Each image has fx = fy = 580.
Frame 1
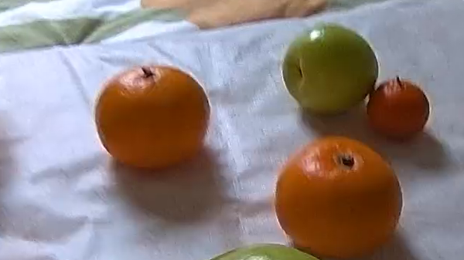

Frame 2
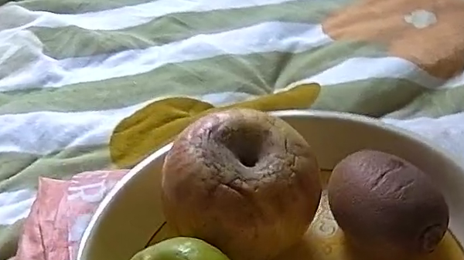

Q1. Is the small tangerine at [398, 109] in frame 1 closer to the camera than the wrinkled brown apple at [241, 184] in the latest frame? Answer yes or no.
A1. no

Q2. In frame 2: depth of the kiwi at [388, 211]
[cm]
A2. ~25.2 centimetres

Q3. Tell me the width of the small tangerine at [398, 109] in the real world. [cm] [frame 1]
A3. ~3.6 centimetres

